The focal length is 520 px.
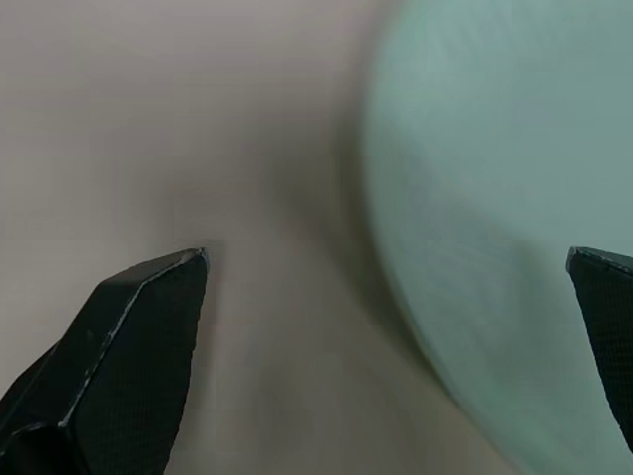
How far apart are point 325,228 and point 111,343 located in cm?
6.3

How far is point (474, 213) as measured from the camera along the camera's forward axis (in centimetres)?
12.3

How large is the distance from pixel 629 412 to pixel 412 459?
0.132ft

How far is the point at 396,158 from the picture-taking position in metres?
0.128

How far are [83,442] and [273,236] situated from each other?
6.4 cm

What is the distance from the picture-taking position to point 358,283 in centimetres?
11.8

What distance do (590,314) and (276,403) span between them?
0.203 ft

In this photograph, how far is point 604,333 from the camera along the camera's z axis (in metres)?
0.089

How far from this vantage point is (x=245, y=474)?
0.097 m

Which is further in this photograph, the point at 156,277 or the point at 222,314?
the point at 222,314

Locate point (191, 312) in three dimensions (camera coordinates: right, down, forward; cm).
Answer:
(-2.2, 1.3, 9.3)

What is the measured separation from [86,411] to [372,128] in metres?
0.094

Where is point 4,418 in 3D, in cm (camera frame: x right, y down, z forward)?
(-3.5, 2.1, 6.1)

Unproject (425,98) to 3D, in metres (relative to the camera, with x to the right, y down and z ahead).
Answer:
(0.028, -0.036, 0.133)

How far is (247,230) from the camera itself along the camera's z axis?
118mm

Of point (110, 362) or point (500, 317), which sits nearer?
point (110, 362)

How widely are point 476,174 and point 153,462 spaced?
94 mm

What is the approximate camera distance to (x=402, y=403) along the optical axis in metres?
0.107

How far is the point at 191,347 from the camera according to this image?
9.0cm

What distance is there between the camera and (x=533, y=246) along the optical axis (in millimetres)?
122
